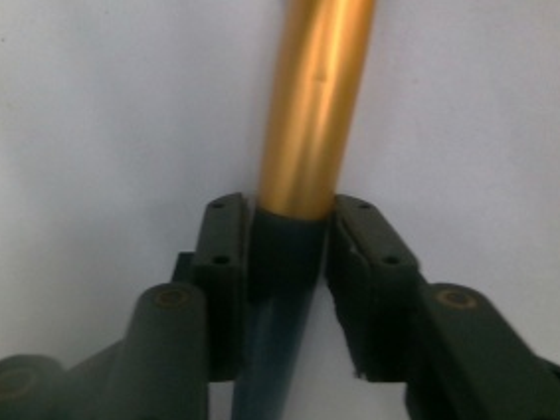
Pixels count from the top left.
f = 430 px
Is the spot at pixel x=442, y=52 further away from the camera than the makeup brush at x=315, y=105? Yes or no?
yes

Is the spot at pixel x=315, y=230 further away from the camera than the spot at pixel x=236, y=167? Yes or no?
no

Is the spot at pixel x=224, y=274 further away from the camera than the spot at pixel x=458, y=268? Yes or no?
no

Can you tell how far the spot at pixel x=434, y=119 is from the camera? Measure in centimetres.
10.4

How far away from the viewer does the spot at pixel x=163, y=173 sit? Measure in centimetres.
10.3

